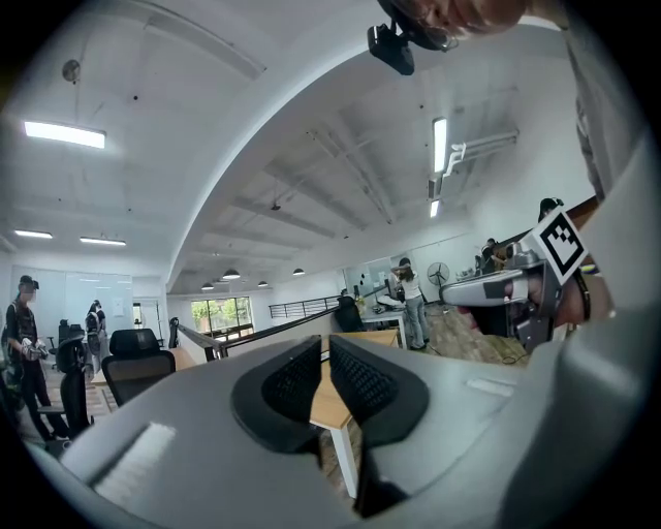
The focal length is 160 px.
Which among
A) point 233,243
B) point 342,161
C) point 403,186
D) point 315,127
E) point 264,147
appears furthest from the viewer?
point 233,243

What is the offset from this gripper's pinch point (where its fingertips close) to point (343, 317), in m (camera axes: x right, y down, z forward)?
(0.214, 0.683, 1.877)

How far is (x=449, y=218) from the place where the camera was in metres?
4.84

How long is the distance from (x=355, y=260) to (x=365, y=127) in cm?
511.7

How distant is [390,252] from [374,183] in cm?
337.5

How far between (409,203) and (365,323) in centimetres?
443.2

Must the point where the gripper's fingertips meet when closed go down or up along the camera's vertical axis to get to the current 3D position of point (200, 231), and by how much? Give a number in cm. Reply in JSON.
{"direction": "up", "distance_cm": 41.6}

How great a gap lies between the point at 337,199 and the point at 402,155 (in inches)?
82.29

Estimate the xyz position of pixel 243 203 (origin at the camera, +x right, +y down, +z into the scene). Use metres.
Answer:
(-2.134, -1.519, 3.577)

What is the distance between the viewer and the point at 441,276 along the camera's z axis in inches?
189.64

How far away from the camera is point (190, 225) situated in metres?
1.41

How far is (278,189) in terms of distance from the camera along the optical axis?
3.44 metres

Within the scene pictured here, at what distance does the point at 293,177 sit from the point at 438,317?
16.260ft

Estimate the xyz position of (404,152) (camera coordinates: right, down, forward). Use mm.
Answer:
(1536, -2175, 2517)

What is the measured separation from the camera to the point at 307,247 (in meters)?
7.46

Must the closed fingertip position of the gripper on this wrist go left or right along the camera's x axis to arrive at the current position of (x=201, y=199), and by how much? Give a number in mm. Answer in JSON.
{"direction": "left", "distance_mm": 1188}

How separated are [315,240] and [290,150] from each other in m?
5.00

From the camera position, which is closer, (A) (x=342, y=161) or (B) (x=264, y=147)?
(B) (x=264, y=147)

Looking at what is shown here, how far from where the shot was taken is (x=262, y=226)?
5.04 metres

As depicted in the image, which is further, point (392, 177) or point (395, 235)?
point (395, 235)

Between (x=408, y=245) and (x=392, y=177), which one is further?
(x=408, y=245)

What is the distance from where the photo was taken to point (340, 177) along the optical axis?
3.34m

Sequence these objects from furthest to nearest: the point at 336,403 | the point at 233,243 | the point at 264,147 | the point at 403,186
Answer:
the point at 233,243 → the point at 403,186 → the point at 264,147 → the point at 336,403

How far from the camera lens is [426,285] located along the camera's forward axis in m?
5.10

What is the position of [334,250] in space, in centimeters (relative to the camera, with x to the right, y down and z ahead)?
(34.0, -53.4, 706.4)

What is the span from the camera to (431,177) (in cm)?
244.0

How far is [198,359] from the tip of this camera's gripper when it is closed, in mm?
1640
